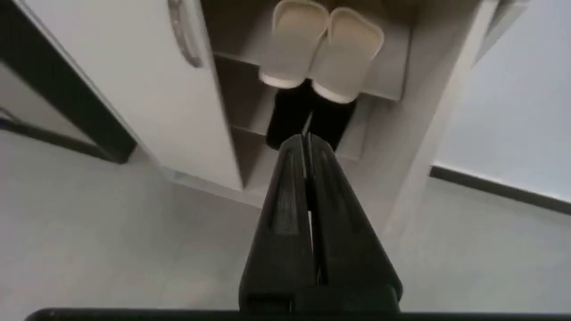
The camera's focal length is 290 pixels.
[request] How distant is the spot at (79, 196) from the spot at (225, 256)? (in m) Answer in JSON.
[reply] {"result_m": 0.558}
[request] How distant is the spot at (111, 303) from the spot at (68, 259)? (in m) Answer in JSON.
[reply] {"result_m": 0.215}
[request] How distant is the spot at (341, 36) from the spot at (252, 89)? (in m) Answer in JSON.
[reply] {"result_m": 0.343}
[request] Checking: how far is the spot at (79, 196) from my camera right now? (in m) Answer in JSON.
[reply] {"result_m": 1.008}
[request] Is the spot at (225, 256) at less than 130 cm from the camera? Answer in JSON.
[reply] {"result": true}
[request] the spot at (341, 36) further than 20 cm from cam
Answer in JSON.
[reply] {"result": true}
